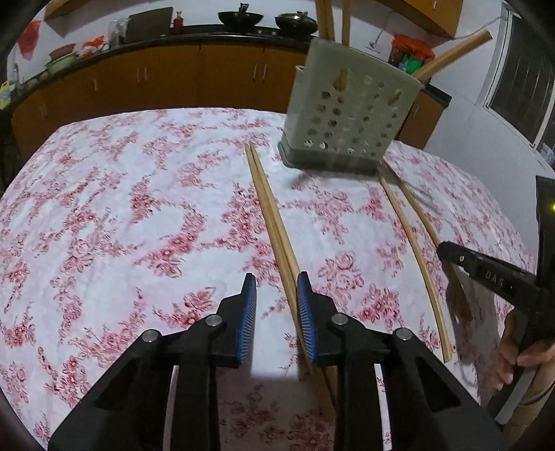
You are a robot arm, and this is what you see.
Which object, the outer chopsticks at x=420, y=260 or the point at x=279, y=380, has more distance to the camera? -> the outer chopsticks at x=420, y=260
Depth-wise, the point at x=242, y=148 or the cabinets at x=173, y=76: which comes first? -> the point at x=242, y=148
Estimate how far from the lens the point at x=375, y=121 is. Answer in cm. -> 20.0 cm
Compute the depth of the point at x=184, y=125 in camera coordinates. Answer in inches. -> 10.4 in
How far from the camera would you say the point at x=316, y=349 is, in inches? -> 2.6 in
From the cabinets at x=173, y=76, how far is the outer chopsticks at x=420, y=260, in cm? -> 148.2 cm
